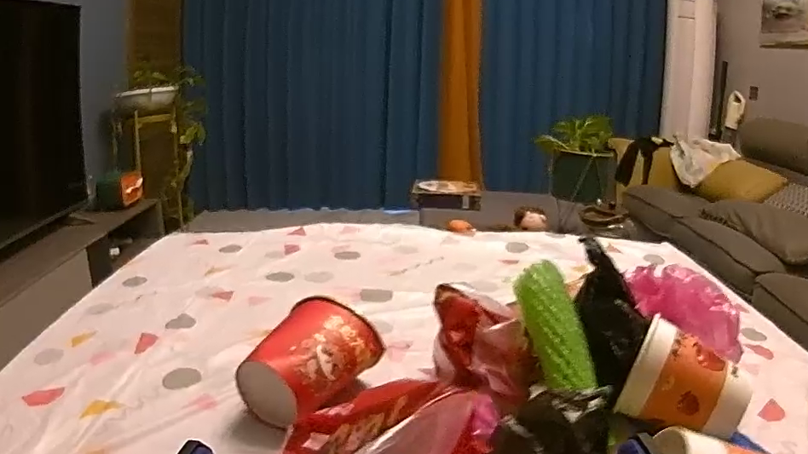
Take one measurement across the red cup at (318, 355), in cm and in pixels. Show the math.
Real size ≈ 9.8 cm
Opposite edges: (258, 419), (358, 314)
Size in the image = √((358 - 258)² + (419 - 314)²) = 145 px
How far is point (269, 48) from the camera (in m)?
2.94
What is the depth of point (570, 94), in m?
3.12
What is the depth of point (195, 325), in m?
0.45
